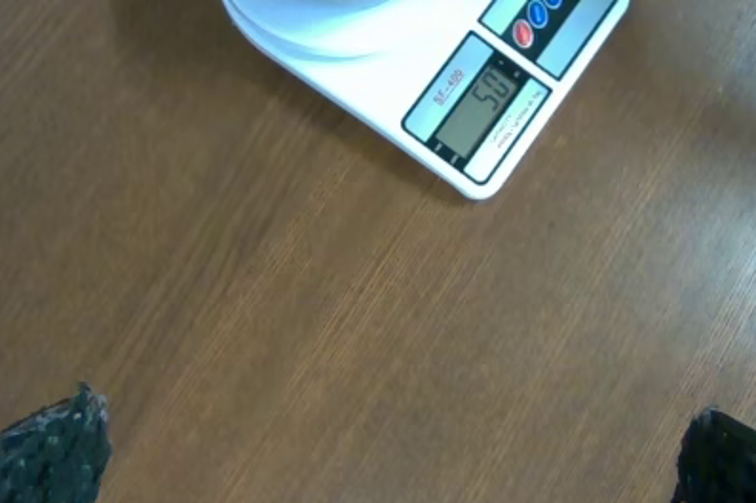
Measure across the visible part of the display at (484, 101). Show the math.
Real size ≈ 5.1 cm
Edge pixels: (450, 146), (506, 74)
Size in pixels = sqrt((506 - 450)^2 + (146 - 74)^2) = 91 px
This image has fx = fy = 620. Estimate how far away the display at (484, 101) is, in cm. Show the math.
Depth = focal length * real size / size in pixels = 620 * 5.1 / 91 = 34.7 cm
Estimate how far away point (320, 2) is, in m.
0.31
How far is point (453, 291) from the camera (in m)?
0.33
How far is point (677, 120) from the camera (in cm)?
34.7
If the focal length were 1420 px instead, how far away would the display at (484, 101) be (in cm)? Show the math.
Depth = focal length * real size / size in pixels = 1420 * 5.1 / 91 = 79.6 cm
